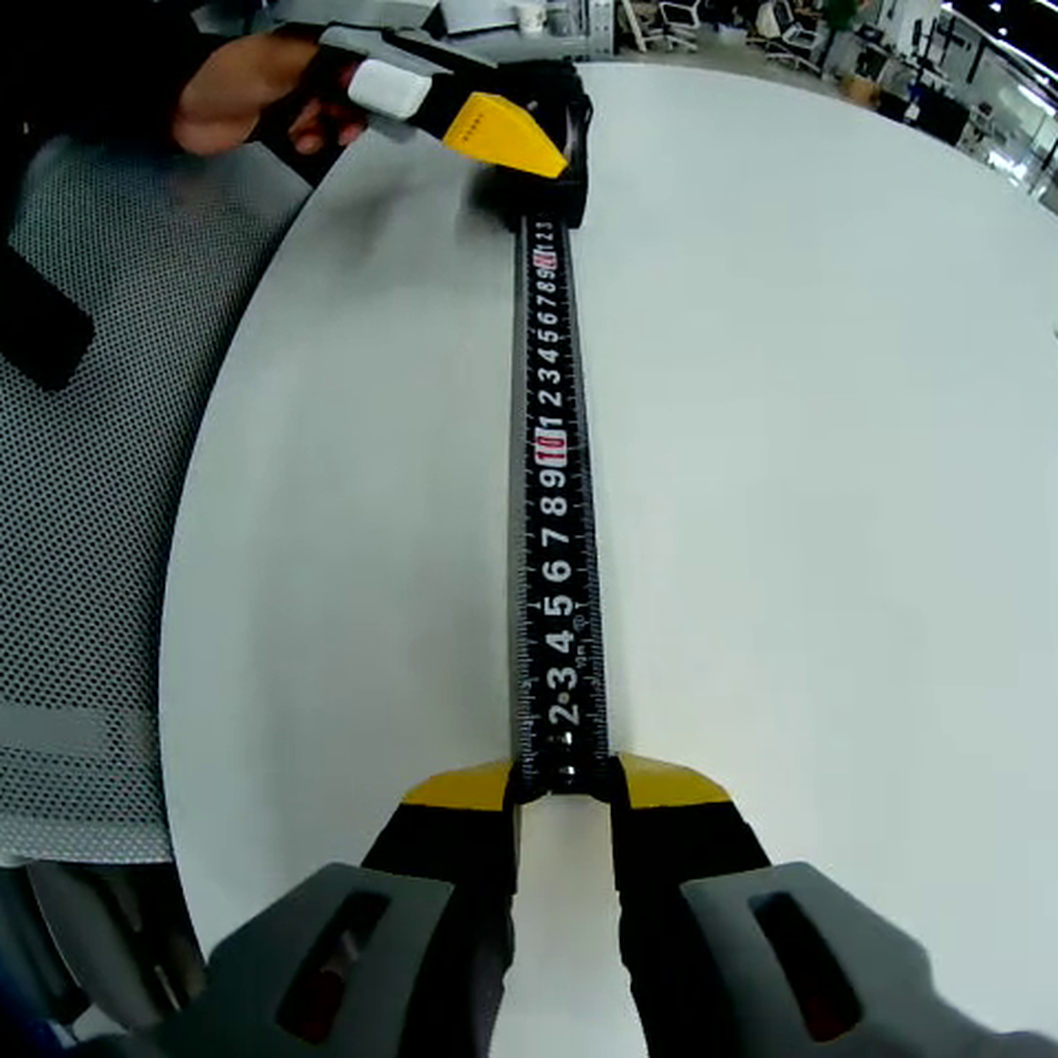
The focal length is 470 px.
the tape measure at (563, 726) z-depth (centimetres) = 11.5
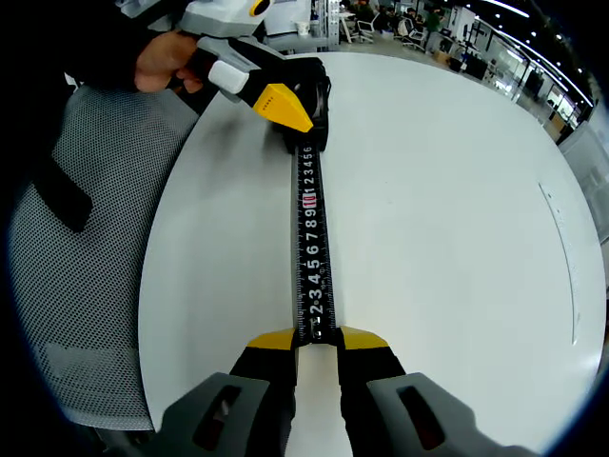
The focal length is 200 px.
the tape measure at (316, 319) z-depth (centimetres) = 11.6
